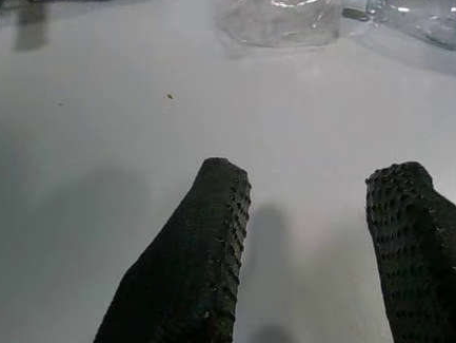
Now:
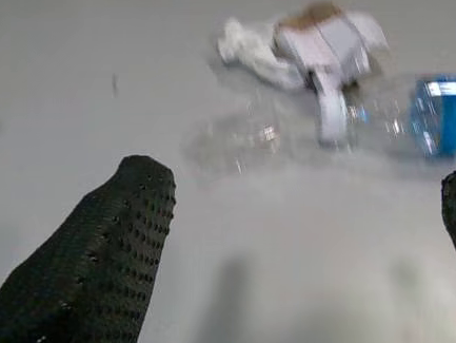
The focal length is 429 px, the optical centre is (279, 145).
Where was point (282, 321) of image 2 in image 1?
[305, 204]
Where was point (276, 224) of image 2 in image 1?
[310, 104]
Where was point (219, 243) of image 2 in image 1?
[244, 118]
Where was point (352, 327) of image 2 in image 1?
hidden
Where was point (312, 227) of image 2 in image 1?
[351, 110]
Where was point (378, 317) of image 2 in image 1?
hidden
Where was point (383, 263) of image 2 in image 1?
[431, 155]
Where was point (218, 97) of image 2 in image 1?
out of view
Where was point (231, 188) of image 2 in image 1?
[263, 63]
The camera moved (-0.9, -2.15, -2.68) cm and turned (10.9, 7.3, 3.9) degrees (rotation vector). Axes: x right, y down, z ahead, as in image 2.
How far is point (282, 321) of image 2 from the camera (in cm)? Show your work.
In image 1: (305, 204)
Lens distortion: small
With the camera's turn undone = (305, 204) rotated by (-10.9, -7.3, -3.9) degrees = (257, 290)
Disparity in y = 290 - 321 = -31 px
Pixels from centre = 290 - 145 = 145 px
Depth = (focal length × move down - pixels from centre × move ahead) / disparity = (429 × (-2.15) - 145 × (-2.68)) / (-31) = (-922.35 - (-388.6)) / (-31) = -533.75 / (-31) = 17.2 cm
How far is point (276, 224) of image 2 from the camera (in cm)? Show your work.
In image 1: (310, 104)
Lens distortion: small
With the camera's turn undone = (310, 104) rotated by (-10.9, -7.3, -3.9) degrees = (255, 186)
Disparity in y = 186 - 224 = -38 px
Pixels from centre = 186 - 145 = 41 px
Depth = (focal length × move down - pixels from centre × move ahead) / disparity = (429 × (-2.15) - 41 × (-2.68)) / (-38) = (-922.35 - (-109.88)) / (-38) = -812.47 / (-38) = 21.4 cm
